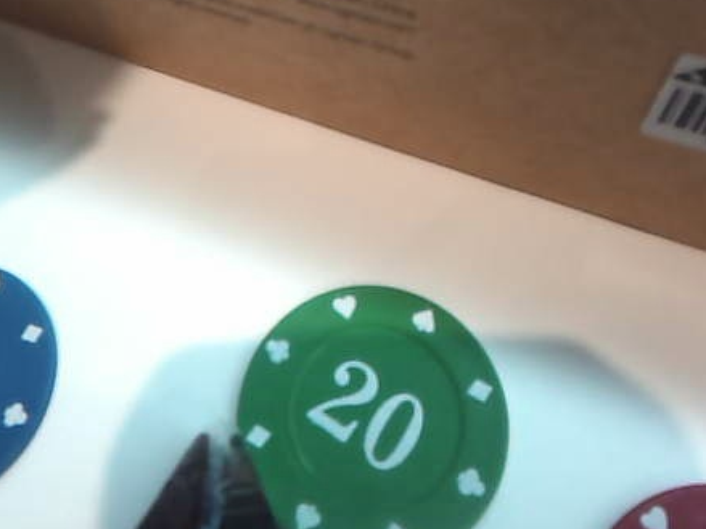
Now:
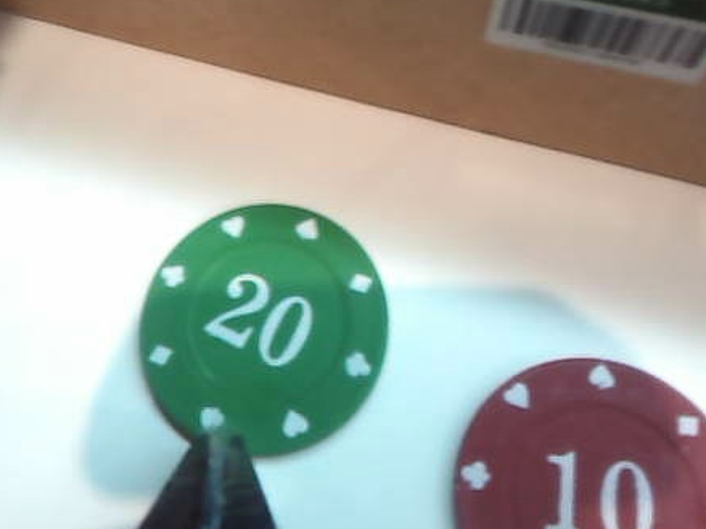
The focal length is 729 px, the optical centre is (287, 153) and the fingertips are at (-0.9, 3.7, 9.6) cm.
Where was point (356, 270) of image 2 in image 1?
[475, 376]
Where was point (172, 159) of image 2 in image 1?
[283, 225]
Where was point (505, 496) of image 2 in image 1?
out of view
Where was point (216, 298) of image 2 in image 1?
[321, 383]
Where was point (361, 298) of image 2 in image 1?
[479, 407]
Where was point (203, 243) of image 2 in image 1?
[311, 319]
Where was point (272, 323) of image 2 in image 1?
[380, 420]
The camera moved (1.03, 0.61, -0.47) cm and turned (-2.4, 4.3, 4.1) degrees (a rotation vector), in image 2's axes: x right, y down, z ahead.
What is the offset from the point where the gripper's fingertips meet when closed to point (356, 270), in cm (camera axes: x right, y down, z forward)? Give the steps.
In image 1: (475, 376)
Lens distortion: small
Without the rotation = (475, 376) rotated by (2.4, -4.3, -4.1) degrees = (430, 328)
Shift in x = 430 - 356 = 74 px
Pixels from centre = 430 - 287 = 143 px
Depth = (focal length · move right - pixels from centre · move ahead) / shift = (729 · 1.03 - 143 · (-0.47)) / 74 = (750.87 - (-67.21)) / 74 = 818.08 / 74 = 11.1 cm
Right of the camera = (x - centre x) · depth / focal length = (356 - 287) · 11.1 / 729 = 1.1 cm
Down from the camera = (y - centre y) · depth / focal length = (270 - 153) · 11.1 / 729 = 1.8 cm
From the fingertips = (right, down, depth) - fingertips = (1.1, 1.8, 11.1) - (-0.9, 3.7, 9.6) = (2.0, -1.9, 1.5) cm
Would the fingertips close on that exact spot? no
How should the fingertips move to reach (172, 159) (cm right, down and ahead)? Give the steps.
In image 1: (283, 225)
Lens distortion: small
Without the rotation = (283, 225) rotated by (2.4, -4.3, -4.1) degrees = (232, 197)
Shift in x = 232 - 172 = 60 px
Pixels from centre = 232 - 287 = -55 px
Depth = (focal length · move right - pixels from centre · move ahead) / shift = (729 · 1.03 - (-55) · (-0.47)) / 60 = (750.87 - 25.85) / 60 = 725.02 / 60 = 12.1 cm
Right of the camera = (x - centre x) · depth / focal length = (172 - 287) · 12.1 / 729 = -1.9 cm
Down from the camera = (y - centre y) · depth / focal length = (159 - 153) · 12.1 / 729 = 0.1 cm
From the fingertips = (right, down, depth) - fingertips = (-1.9, 0.1, 12.1) - (-0.9, 3.7, 9.6) = (-1.0, -3.6, 2.5) cm
Would the fingertips close on that exact spot? no
